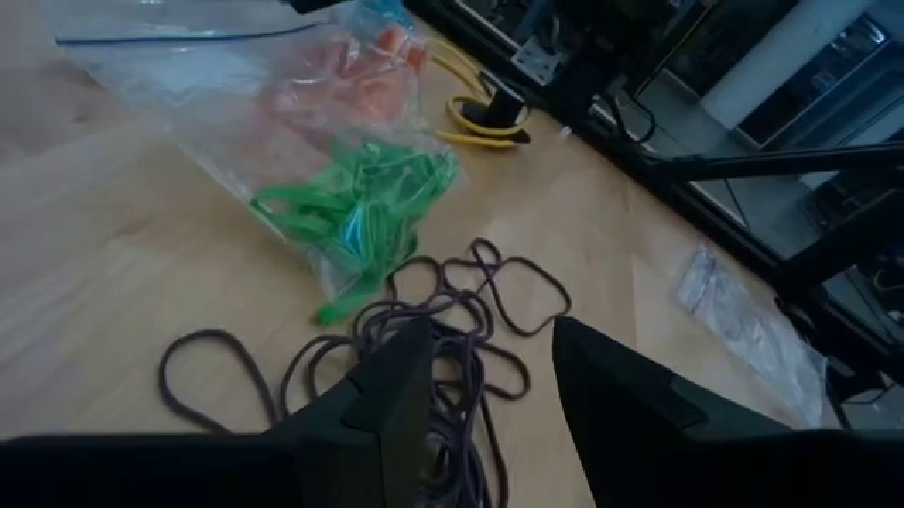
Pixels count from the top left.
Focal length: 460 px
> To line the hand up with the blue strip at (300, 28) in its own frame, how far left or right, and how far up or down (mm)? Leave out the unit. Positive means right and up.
(-107, 93)
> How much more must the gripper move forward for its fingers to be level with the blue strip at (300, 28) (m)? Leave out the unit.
0.215
